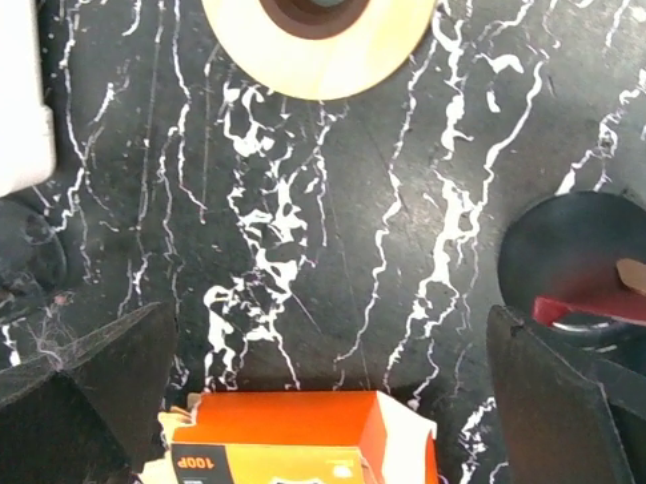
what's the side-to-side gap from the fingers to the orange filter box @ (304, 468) 24 millimeters to the left
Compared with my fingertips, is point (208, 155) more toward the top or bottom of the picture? top
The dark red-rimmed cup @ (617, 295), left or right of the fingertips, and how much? 109 millimeters to the right
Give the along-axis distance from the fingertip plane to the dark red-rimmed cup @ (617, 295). 45 millimeters
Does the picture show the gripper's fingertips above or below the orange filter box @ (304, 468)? above
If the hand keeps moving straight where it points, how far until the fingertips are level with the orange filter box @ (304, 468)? 41 millimeters
